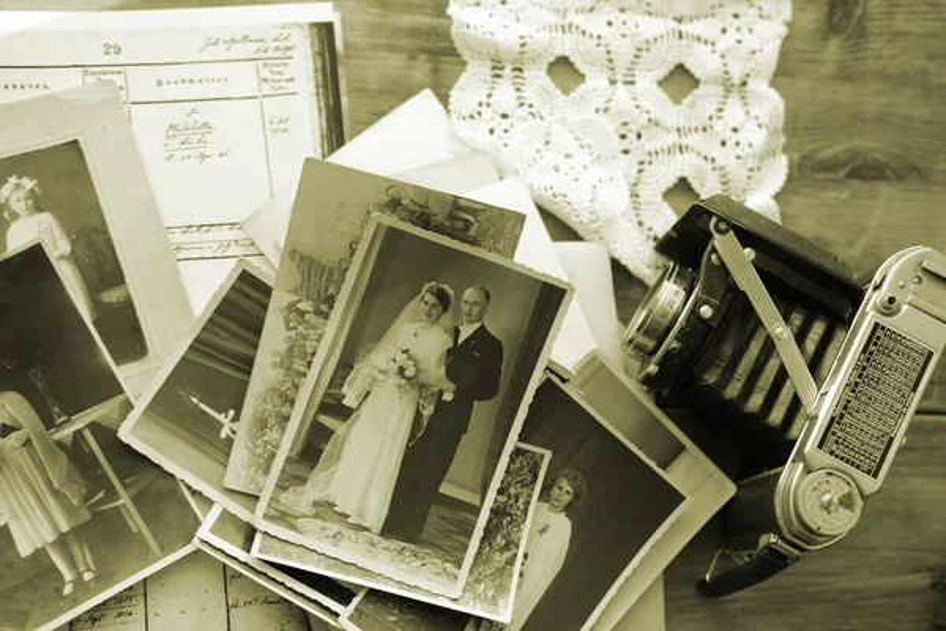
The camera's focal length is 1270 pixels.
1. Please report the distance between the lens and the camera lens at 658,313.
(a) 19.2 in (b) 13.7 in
a
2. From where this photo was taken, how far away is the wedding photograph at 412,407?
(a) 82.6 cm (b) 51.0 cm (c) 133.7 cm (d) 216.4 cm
b
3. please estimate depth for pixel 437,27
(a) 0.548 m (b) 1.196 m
a
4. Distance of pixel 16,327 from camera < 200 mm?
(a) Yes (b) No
b
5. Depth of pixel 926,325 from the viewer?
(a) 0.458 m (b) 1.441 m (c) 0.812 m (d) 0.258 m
a
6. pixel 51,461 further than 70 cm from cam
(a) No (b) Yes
a
